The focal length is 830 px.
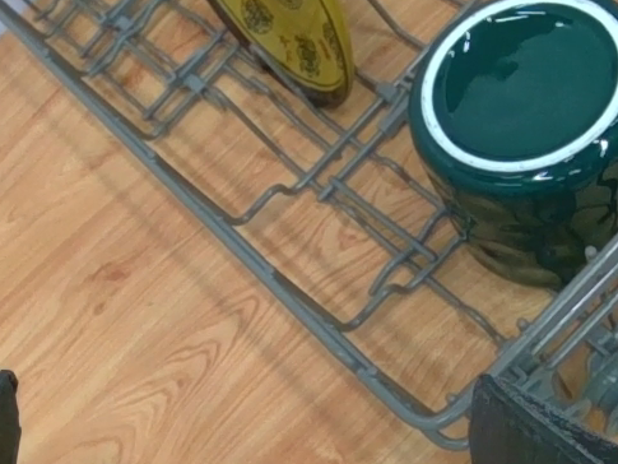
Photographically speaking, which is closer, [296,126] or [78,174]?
[296,126]

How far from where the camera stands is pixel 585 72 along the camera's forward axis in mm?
281

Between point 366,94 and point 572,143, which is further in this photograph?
point 366,94

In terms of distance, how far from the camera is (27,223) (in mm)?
500

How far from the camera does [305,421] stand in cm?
37.1

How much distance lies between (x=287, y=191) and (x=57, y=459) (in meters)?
0.18

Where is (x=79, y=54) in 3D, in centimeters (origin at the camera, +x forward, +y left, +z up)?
(53.8, 15.0, 11.5)

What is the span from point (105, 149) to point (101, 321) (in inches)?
4.45

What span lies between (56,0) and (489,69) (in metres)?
0.38

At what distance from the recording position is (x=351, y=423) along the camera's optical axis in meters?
0.36

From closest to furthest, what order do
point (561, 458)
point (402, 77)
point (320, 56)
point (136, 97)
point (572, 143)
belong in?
point (561, 458)
point (572, 143)
point (320, 56)
point (402, 77)
point (136, 97)

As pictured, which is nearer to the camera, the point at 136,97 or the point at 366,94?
the point at 366,94

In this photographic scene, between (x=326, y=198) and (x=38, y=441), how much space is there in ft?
0.66

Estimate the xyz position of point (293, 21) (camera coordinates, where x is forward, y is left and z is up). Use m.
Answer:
(0.396, 0.008, 0.098)

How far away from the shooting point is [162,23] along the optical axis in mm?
523

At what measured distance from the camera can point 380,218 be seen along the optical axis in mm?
395

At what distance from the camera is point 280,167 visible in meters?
0.44

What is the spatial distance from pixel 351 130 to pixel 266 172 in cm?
5.1

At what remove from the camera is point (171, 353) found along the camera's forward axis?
0.42 metres

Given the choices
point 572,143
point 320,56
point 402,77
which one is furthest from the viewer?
point 402,77

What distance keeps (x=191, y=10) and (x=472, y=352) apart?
285 millimetres

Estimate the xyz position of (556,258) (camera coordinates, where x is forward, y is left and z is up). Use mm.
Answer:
(315, -91, -10)

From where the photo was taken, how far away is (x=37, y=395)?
0.44 m
